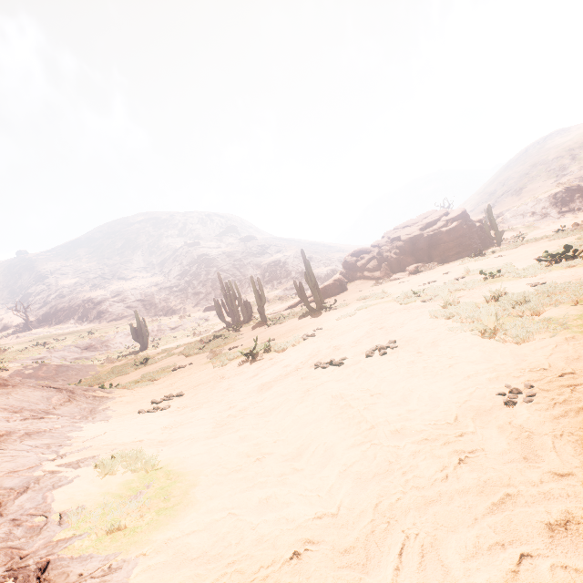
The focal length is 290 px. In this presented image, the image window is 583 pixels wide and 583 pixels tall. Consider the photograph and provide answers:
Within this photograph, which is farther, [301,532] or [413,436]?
[413,436]

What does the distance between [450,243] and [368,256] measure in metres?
7.51

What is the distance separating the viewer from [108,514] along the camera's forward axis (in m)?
2.48

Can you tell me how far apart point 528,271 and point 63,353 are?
36.7 meters

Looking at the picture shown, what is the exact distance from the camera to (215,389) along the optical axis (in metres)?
6.89

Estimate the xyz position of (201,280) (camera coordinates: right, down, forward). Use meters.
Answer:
(-19.48, -2.47, 63.28)

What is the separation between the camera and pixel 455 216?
25250 mm

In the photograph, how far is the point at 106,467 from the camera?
10.2 ft

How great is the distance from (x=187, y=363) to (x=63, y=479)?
10240 mm

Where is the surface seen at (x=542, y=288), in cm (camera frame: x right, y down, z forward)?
(536, -7, 623)

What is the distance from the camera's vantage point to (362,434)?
307cm

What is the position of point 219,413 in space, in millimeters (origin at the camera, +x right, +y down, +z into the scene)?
(-1236, 2076, 4977)

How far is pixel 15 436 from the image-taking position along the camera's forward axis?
4141 millimetres

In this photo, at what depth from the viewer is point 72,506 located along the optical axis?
2574 mm

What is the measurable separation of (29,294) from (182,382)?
277 feet

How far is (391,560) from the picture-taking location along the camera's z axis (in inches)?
65.5

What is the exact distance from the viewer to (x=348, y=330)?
8.84 meters

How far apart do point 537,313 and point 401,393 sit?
127 inches

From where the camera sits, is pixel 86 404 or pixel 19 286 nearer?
pixel 86 404

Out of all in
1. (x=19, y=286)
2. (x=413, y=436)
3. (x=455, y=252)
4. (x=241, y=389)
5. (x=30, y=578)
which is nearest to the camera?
(x=30, y=578)

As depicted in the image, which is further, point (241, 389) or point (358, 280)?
point (358, 280)

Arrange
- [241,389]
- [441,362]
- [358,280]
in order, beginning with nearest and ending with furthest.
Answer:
[441,362]
[241,389]
[358,280]

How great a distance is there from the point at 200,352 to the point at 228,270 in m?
51.2
